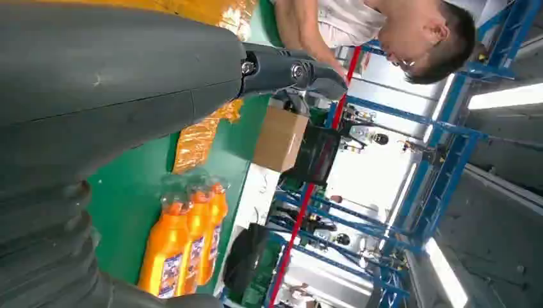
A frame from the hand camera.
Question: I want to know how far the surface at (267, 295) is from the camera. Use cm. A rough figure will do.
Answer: The camera is 289 cm from the surface at (267, 295).

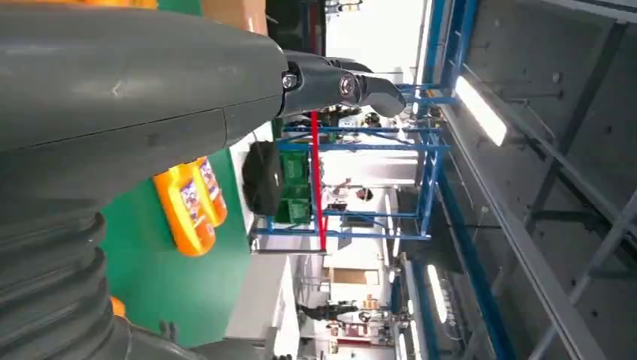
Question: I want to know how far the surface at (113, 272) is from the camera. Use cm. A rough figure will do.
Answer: The camera is 51 cm from the surface at (113, 272).

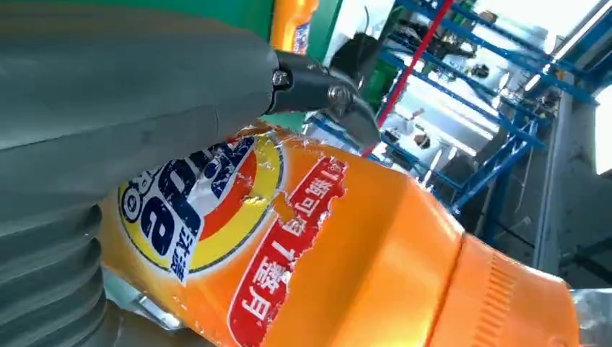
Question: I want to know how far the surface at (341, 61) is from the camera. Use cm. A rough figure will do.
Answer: The camera is 97 cm from the surface at (341, 61).

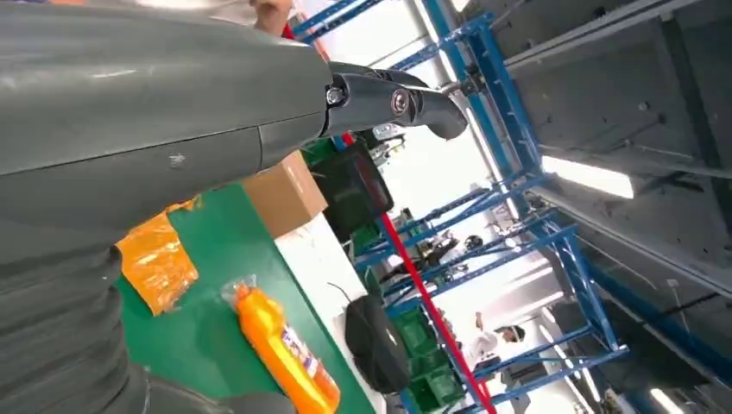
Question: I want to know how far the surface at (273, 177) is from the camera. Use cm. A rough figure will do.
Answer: The camera is 85 cm from the surface at (273, 177).

